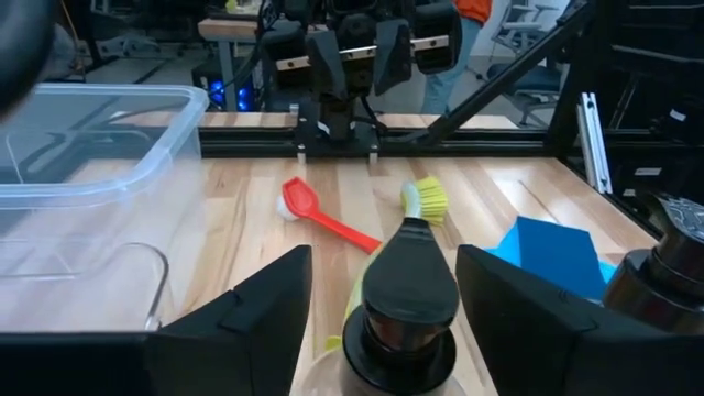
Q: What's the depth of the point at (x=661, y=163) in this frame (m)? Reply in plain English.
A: About 0.597 m.
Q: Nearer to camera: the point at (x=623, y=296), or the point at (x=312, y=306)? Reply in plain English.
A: Pretty sure it's the point at (x=623, y=296).
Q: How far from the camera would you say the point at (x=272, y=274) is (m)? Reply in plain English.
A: It's 0.083 m away.
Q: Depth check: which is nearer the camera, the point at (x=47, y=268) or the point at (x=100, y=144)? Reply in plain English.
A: The point at (x=47, y=268) is nearer.
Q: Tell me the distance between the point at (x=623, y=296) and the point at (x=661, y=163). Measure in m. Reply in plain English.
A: That's roughly 0.646 m.
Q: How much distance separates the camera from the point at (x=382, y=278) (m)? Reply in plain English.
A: Somewhere near 0.081 m.
